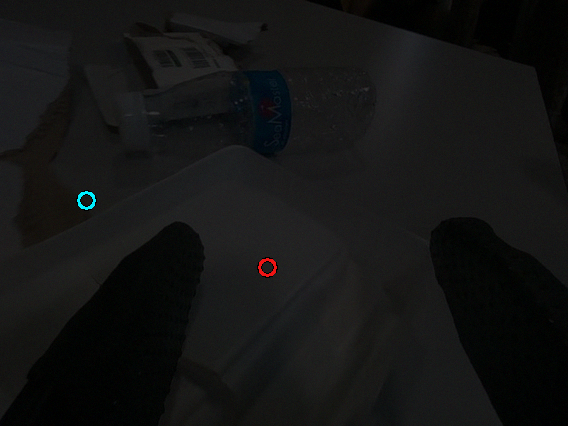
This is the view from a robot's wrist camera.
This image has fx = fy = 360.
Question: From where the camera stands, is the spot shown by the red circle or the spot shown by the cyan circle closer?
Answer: spot shown by the red circle

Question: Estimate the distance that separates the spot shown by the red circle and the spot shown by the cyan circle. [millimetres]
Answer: 111

